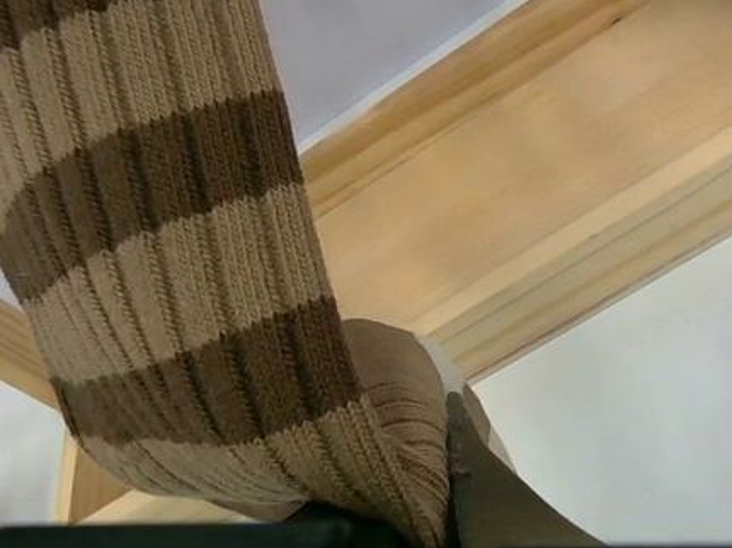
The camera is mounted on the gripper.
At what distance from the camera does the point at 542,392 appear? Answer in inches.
about 13.1 in
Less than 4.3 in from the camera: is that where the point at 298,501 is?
yes
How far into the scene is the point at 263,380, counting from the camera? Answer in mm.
about 79 mm
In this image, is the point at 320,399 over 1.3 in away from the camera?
yes
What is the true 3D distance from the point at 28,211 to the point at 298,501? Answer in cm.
about 5.3 cm
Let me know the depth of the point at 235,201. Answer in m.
about 0.078 m
